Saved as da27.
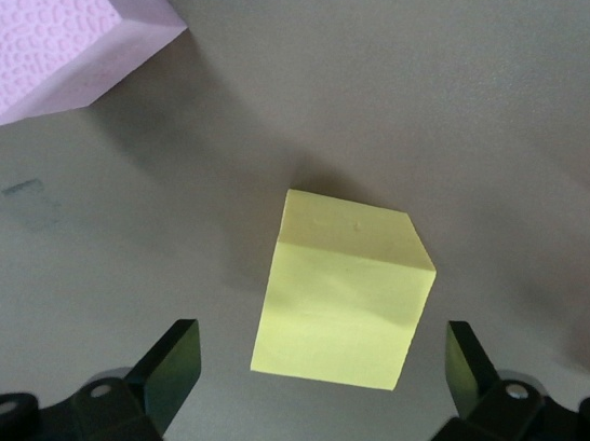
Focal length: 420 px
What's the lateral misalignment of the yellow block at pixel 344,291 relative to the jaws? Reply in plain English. The lateral shift required before the jaws line up with the yellow block at pixel 344,291 is 0.9 cm right.
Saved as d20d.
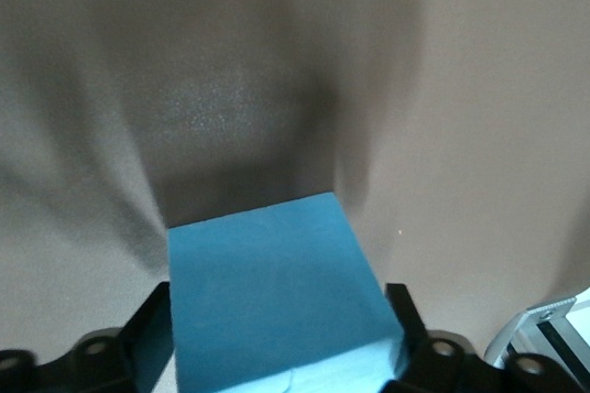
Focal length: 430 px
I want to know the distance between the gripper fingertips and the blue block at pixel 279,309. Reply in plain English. The separation between the fingertips and the blue block at pixel 279,309 measures 4.9 cm.
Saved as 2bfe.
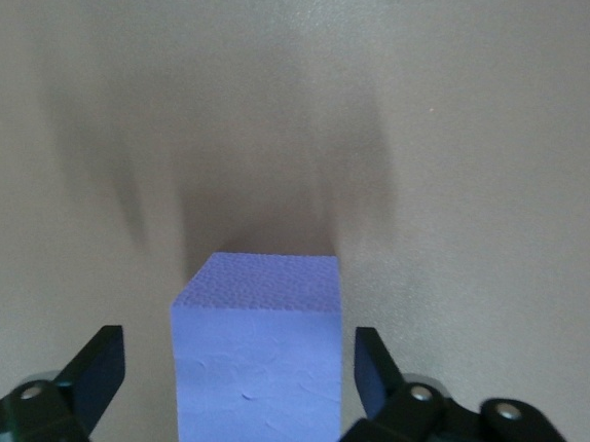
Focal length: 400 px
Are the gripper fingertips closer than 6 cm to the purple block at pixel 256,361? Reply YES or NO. YES
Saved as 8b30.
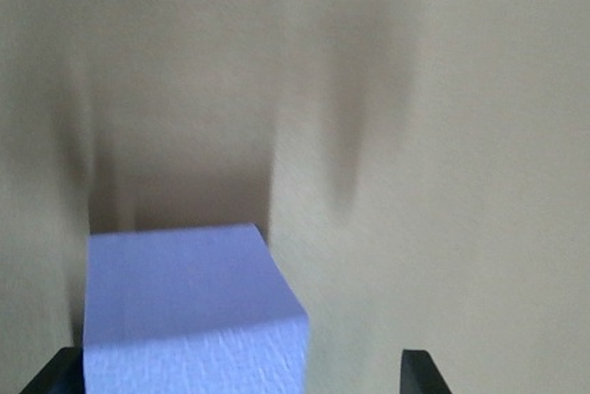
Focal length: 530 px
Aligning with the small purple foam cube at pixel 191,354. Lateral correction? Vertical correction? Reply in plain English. Getting the TCP in line with the small purple foam cube at pixel 191,354 takes 1.1 cm left and 2.2 cm up.
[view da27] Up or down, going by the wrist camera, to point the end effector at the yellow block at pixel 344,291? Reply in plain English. From the wrist cam's viewpoint, getting the tool on the yellow block at pixel 344,291 means going up.
